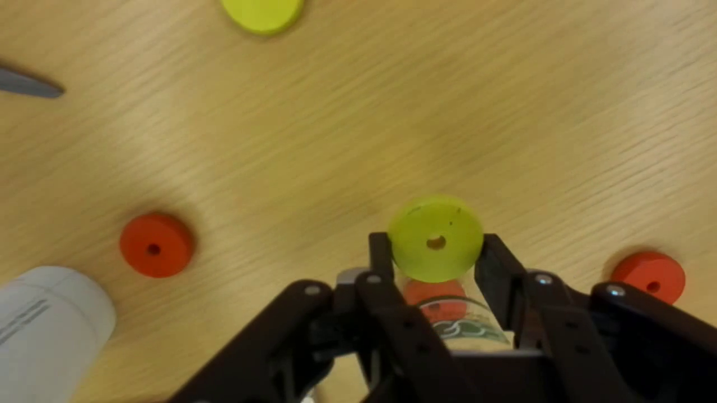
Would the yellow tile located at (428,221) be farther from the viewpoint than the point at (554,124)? No.
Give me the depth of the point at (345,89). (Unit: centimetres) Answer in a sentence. The camera sees the point at (345,89) at a depth of 20.0 centimetres.
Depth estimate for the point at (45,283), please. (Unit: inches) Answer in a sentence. From the lens, the point at (45,283) is about 8.6 inches away.
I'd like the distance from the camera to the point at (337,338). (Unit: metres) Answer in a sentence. The camera sees the point at (337,338) at a depth of 0.118 metres.
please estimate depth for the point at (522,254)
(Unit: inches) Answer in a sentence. The estimated depth of the point at (522,254) from the camera is 9.2 inches.
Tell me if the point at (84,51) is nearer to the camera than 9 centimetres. No.
